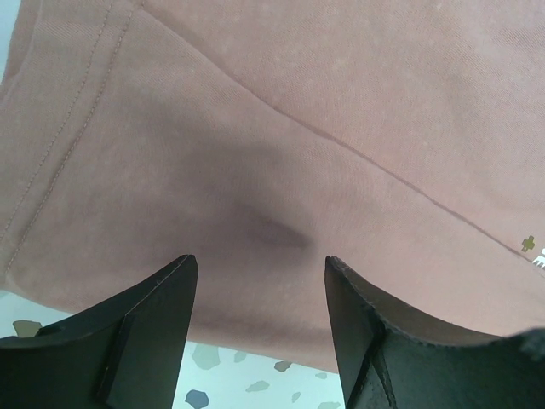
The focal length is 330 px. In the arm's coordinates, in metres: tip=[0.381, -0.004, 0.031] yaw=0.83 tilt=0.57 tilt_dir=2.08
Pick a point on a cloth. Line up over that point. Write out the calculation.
Cloth: at (261, 138)
Spot straight below the gripper: (253, 244)
Gap right in the picture: about 0.005 m
Gap up in the picture: about 0.052 m
Picture right, in the arm's axes = (cos(yaw), sin(yaw)) = (cos(0.83), sin(0.83)) = (0.675, 0.738)
Picture up, in the arm's axes = (-sin(yaw), cos(yaw)) = (-0.738, 0.675)
Move = gap right * picture right + gap up * picture up = 0.005 * (0.675, 0.738) + 0.052 * (-0.738, 0.675) = (-0.035, 0.039) m
Goal = tip + move = (0.381, -0.004) + (-0.035, 0.039) = (0.346, 0.035) m
Length of the move = sqrt((-0.035)^2 + 0.039^2) = 0.052 m
Lined up already (within 0.02 m)? 0.052 >= 0.02, so no
